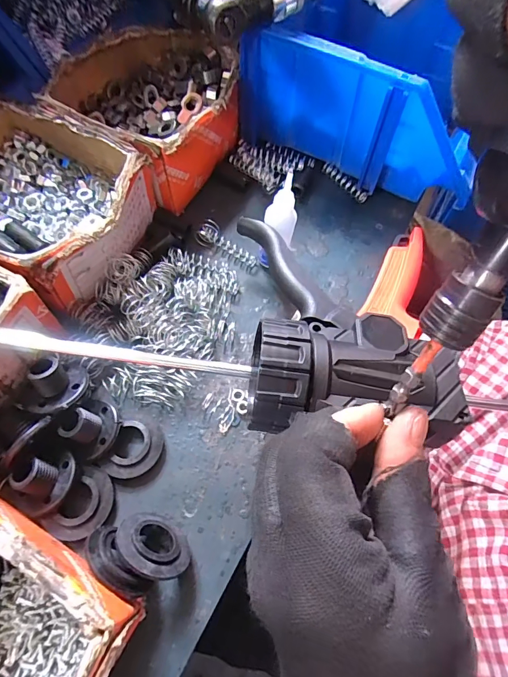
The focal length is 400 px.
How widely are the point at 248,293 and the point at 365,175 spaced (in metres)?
0.167

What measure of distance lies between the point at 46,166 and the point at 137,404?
243mm

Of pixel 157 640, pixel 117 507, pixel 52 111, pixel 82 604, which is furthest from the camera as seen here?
pixel 52 111

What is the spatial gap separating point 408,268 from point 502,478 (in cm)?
18.1

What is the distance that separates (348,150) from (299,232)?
0.306 feet

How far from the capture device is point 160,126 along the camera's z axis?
373mm

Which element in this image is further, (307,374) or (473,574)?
(473,574)

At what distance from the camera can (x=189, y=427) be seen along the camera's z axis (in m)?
0.295

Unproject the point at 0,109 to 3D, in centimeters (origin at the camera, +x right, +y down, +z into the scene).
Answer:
(-21.6, -19.5, 34.4)

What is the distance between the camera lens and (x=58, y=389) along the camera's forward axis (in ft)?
0.887

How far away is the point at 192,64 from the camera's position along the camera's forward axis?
410 mm

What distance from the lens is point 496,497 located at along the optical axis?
0.302 m

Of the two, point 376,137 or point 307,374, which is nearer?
point 307,374

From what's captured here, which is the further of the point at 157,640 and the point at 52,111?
the point at 52,111

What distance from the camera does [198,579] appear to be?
9.92 inches

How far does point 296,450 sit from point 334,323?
0.464 feet

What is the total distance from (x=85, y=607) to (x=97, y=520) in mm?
83

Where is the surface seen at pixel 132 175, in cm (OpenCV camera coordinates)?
(-9.0, -12.1, 29.9)

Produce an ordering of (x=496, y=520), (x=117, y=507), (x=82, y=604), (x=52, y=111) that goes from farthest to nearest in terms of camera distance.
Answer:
(x=52, y=111)
(x=496, y=520)
(x=117, y=507)
(x=82, y=604)

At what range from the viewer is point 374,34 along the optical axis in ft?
1.243

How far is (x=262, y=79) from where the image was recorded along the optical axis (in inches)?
14.62

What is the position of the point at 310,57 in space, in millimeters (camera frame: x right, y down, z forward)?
(47, -230, 329)

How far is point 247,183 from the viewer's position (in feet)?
1.315
